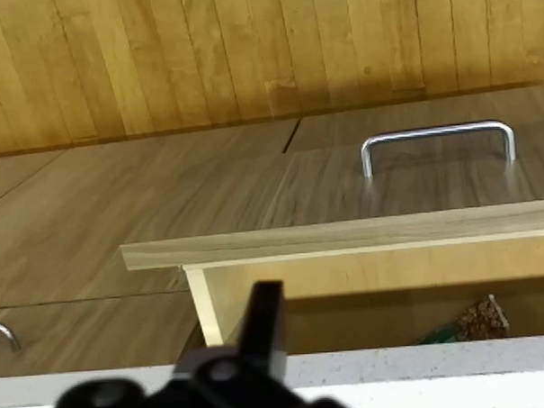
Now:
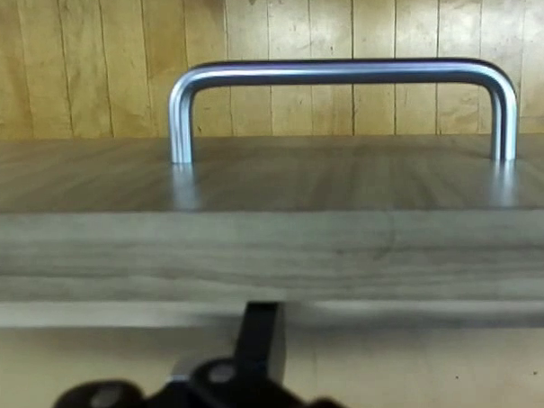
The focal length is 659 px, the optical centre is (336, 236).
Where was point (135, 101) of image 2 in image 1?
[238, 13]
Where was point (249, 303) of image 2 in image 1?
on the gripper
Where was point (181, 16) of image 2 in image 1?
out of view
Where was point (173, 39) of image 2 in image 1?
out of view
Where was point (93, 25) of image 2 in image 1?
out of view
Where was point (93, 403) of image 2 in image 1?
on the gripper
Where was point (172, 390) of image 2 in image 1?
on the gripper
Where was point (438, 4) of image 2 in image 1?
out of view
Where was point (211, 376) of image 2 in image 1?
on the gripper
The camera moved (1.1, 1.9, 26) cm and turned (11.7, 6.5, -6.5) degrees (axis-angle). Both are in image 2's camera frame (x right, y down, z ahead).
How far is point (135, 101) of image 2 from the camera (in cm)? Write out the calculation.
In image 1: (238, 13)
Lens distortion: small
Without the rotation = (238, 13) rotated by (-11.7, -6.5, 6.5) degrees = (184, 139)
Parallax in x = 184 - 135 = 49 px
Pixels from centre = 184 - 336 = -152 px
Depth = (focal length * move right - pixels from centre * move ahead) / parallax = (659 * 1.1 - (-152) * 26) / 49 = (724.9 - (-3952)) / 49 = 4676.9 / 49 = 95.4 cm
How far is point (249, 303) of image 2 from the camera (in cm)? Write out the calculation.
In image 1: it moves with the camera, so can't triangulate
Depth by eye: about 14.6 cm
